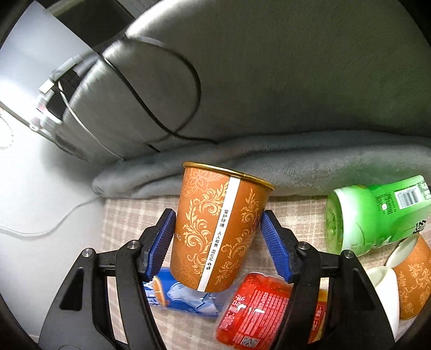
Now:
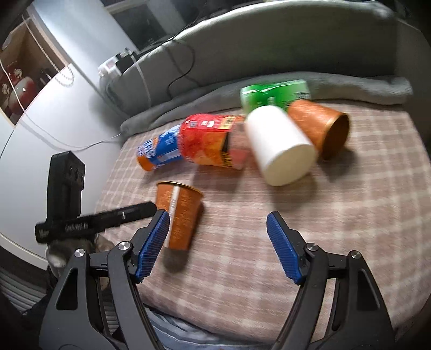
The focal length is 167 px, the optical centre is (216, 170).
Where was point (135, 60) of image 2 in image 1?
[68, 96]
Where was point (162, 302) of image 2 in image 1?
out of view
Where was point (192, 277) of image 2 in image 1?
out of view
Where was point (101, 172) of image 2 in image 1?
[89, 243]
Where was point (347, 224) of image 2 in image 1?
out of view
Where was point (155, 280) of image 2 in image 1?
out of view
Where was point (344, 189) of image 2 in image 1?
out of view
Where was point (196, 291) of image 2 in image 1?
out of view
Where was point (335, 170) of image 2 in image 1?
out of view
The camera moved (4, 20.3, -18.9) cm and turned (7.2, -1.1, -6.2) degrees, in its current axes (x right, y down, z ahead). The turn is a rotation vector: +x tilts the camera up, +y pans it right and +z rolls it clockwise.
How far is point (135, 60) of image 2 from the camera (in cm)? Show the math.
In image 1: (68, 96)
Lens distortion: too large to triangulate
Depth by eye ≈ 34.4 cm
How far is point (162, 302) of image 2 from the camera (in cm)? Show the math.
In image 1: out of view, so can't triangulate
Depth by eye ≈ 18.5 cm
